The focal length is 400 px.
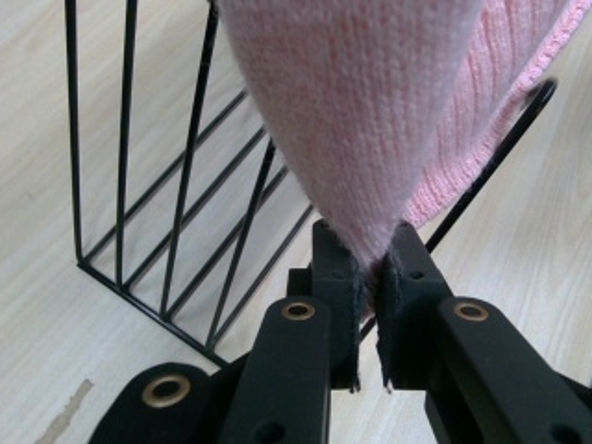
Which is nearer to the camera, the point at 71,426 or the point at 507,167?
the point at 71,426

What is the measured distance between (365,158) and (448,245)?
0.728ft

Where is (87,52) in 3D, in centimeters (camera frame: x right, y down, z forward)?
(-16.1, -13.2, 32.2)

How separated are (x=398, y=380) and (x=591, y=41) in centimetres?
43.1

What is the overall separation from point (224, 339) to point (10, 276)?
13.4 centimetres

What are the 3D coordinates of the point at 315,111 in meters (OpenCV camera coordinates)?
(0.004, -0.020, 0.071)

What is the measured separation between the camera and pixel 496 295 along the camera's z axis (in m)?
0.260

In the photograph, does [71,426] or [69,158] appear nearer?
[71,426]

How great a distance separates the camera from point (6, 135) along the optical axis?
0.950 feet

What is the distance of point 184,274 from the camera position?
256mm

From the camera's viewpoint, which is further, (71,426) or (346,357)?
(71,426)

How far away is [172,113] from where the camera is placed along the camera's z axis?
30.5 cm

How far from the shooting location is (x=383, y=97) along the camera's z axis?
6.5cm

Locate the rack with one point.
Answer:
(163,230)

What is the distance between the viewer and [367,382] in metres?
0.236

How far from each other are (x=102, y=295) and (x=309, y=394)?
0.748 ft

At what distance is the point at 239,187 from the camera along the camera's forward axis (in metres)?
0.284

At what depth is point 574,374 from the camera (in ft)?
0.793
